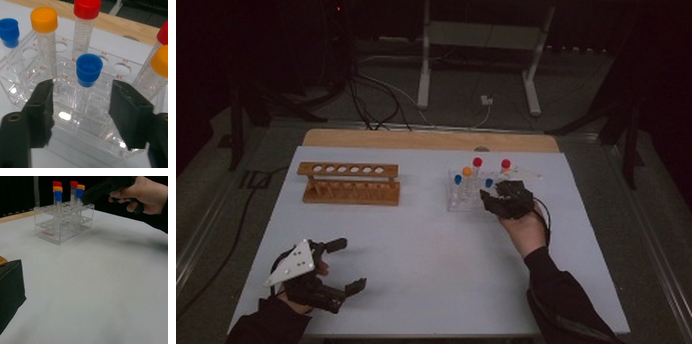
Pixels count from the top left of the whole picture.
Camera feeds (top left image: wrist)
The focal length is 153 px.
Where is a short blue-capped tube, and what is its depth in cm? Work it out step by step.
Pixel: (89, 70)
Edges: (89, 53), (89, 87)
Size in pixels = 87 - 53 = 34 px
Real size ~ 2.2 cm
Distance = focal length * real size / size in pixels = 153 * 2.2 / 34 = 9.9 cm
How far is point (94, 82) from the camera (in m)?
0.099
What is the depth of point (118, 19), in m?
0.363
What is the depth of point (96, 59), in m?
0.096
